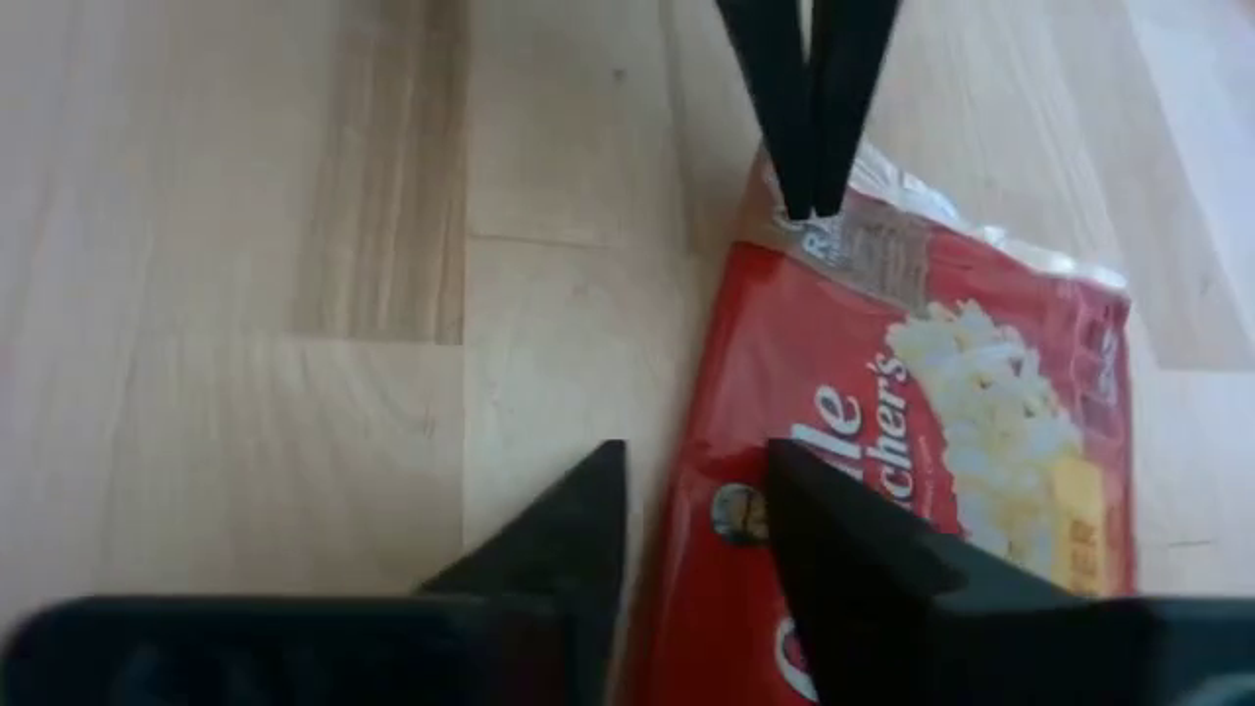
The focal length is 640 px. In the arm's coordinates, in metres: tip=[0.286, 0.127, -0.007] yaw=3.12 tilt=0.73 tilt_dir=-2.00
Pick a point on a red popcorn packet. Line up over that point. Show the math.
Red popcorn packet: at (916, 352)
Going straight down, the gripper lands at: (693, 466)
Offset right in the picture ≈ 0.045 m
Offset up in the picture ≈ 0.023 m
Picture right, in the arm's axes = (cos(yaw), sin(yaw)) = (cos(3.12), sin(3.12)) = (-1.000, 0.022)
Picture up, in the arm's axes = (-sin(yaw), cos(yaw)) = (-0.022, -1.000)
Move = offset right × picture right + offset up × picture up = 0.045 × (-1.000, 0.022) + 0.023 × (-0.022, -1.000) = (-0.046, -0.022) m
Goal = tip + move = (0.286, 0.127) + (-0.046, -0.022) = (0.240, 0.105) m
Length of the move = √((-0.046)² + (-0.022)²) = 0.051 m
Lined up before moving (within 0.02 m)? 0.051 ≥ 0.02, so no
